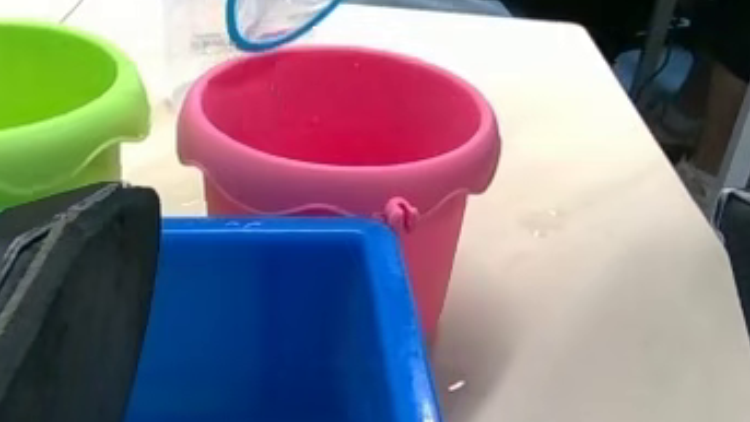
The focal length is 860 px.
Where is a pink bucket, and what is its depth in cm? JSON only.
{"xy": [298, 132], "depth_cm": 37.0}
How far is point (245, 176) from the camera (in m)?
0.287
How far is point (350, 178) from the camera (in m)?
0.280
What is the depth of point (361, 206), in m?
0.283
